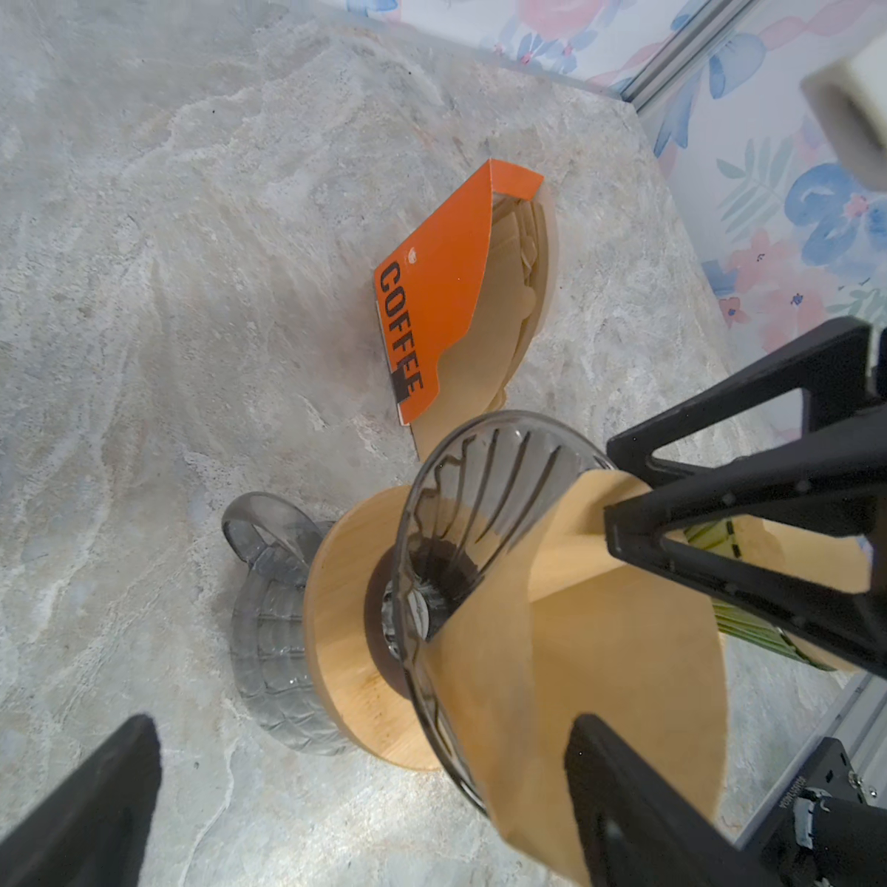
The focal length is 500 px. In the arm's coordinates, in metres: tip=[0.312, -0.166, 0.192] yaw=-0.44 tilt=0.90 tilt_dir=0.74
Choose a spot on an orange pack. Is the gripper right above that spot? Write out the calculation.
Orange pack: pixel (438, 307)
Where the gripper would land: (201, 684)
Error right in the picture ≈ 0.112 m
Error up in the picture ≈ 0.202 m
Picture right, in the arm's axes = (cos(yaw), sin(yaw)) = (cos(-0.44), sin(-0.44)) = (0.905, -0.426)
Picture up, in the arm's axes = (-sin(yaw), cos(yaw)) = (0.426, 0.905)
Move = error right * picture right + error up * picture up = 0.112 * (0.905, -0.426) + 0.202 * (0.426, 0.905) = (0.187, 0.135) m
Target = tip + move = (0.312, -0.166) + (0.187, 0.135) = (0.499, -0.031) m
Length of the move = sqrt(0.187^2 + 0.135^2) = 0.231 m
Lined up (within 0.02 m)? 0.231 >= 0.02, so no
